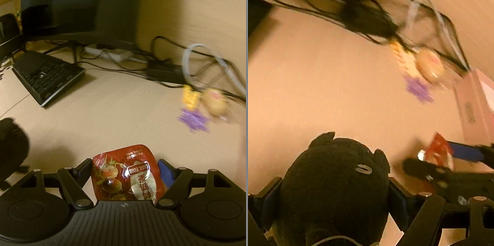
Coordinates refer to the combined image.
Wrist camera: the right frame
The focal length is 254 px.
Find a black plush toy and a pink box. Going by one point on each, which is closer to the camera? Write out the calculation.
Black plush toy: pixel (336, 181), depth ≈ 11.0 cm
Pink box: pixel (490, 111), depth ≈ 38.6 cm
Comparison: 11.0 < 38.6
Answer: black plush toy
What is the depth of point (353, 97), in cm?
34.0
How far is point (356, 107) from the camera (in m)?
0.33
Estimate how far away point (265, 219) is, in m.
0.10
